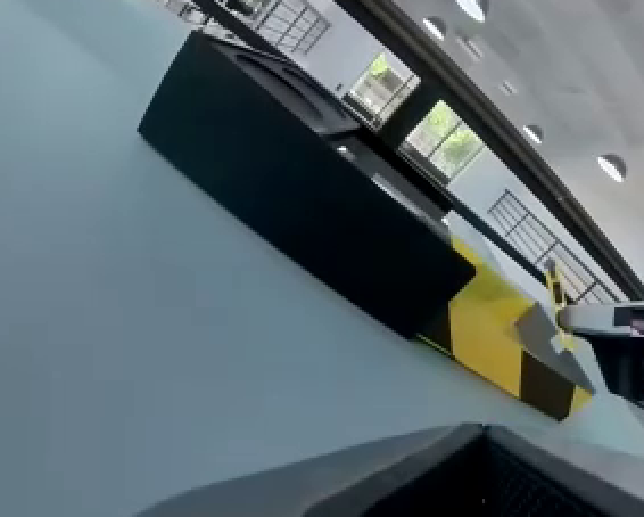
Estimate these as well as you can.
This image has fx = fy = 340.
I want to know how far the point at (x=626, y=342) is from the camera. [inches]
8.5
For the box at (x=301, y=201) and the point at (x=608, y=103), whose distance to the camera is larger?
point at (x=608, y=103)
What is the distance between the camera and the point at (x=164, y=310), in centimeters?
17.6
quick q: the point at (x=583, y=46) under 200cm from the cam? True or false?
false
